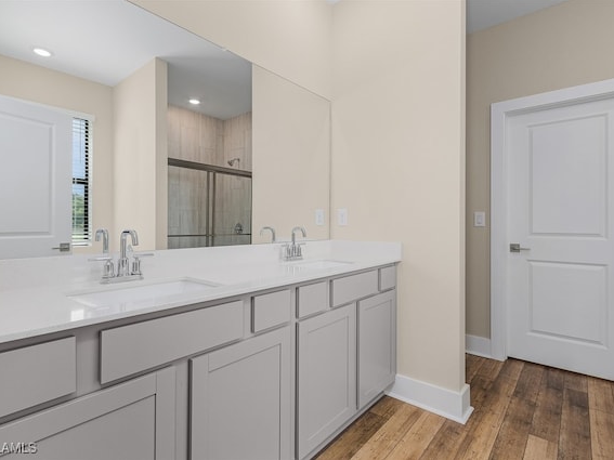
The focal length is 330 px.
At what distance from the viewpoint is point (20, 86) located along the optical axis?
1120mm

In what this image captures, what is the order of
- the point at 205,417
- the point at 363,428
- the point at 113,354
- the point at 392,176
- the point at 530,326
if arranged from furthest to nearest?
the point at 530,326 → the point at 392,176 → the point at 363,428 → the point at 205,417 → the point at 113,354

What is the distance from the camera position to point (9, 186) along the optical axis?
3.58 feet

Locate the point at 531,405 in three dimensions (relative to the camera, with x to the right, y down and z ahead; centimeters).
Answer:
(134, 105, 197)

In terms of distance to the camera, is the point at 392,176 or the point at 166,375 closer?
the point at 166,375

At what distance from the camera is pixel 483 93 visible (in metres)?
2.76

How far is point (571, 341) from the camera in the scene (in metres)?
2.42

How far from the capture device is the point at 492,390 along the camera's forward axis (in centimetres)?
216

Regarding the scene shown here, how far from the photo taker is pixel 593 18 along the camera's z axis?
89.5 inches

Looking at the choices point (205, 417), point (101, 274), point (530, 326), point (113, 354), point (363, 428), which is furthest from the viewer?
point (530, 326)

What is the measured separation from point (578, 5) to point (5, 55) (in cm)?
333

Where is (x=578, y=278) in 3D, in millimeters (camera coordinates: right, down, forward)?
(1981, 355, 2392)

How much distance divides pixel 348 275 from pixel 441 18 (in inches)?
63.2

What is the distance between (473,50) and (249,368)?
3100 mm

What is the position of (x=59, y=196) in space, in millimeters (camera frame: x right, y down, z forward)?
(-899, -122, 1201)

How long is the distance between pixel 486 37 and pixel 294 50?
175cm

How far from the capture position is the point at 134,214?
4.59 feet

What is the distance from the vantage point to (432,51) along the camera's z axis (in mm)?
1969

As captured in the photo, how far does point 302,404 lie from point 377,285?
2.56 feet

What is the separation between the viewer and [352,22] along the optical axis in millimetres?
2361

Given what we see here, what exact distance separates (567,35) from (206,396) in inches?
127

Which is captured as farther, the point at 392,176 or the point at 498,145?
the point at 498,145

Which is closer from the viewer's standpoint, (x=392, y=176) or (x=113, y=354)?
(x=113, y=354)
